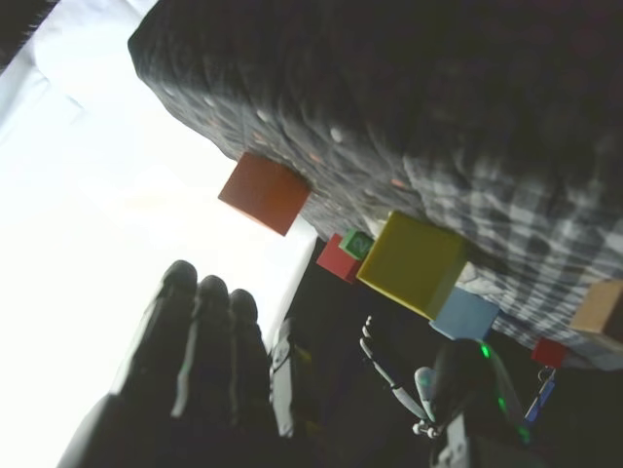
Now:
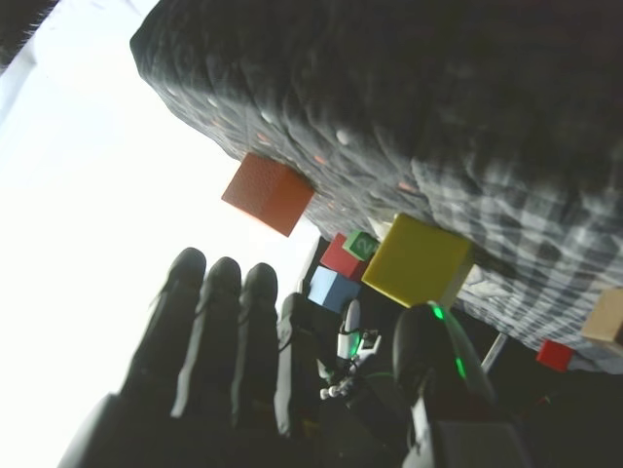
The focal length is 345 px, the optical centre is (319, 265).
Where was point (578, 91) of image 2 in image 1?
[562, 87]
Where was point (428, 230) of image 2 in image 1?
[421, 227]
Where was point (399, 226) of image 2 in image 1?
[393, 224]
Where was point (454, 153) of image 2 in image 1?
[443, 148]
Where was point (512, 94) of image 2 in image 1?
[499, 90]
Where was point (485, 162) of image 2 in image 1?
[473, 157]
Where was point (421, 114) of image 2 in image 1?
[411, 111]
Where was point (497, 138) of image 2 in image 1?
[485, 134]
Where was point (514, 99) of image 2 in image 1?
[501, 96]
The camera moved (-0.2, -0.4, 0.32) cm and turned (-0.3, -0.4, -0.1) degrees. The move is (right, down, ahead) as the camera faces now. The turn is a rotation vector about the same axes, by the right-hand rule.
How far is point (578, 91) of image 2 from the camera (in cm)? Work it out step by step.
Match in image 1: (562, 87)
Lens distortion: too large to triangulate
Estimated depth ≈ 11.6 cm
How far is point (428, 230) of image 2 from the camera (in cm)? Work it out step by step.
Match in image 1: (421, 227)
Lens distortion: small
With the camera's turn undone = (421, 227) rotated by (0.3, 0.4, 0.1) degrees = (424, 225)
Parallax in y = 225 - 230 = -5 px, too small to triangulate
Estimated depth ≈ 24.3 cm
